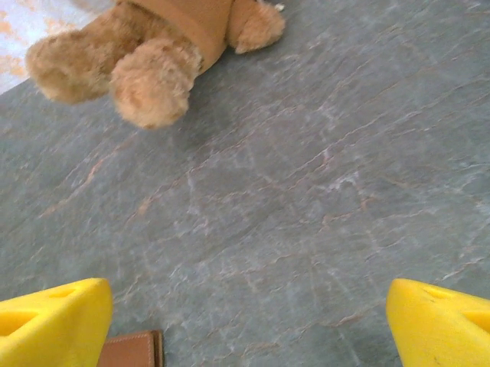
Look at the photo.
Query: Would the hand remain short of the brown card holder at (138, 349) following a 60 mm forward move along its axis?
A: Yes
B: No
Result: A
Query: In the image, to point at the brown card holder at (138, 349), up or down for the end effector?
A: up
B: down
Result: B
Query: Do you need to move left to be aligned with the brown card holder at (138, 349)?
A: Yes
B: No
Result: A
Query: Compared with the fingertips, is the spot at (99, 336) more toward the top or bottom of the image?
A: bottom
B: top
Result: A
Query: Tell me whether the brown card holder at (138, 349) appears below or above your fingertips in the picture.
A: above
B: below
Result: B
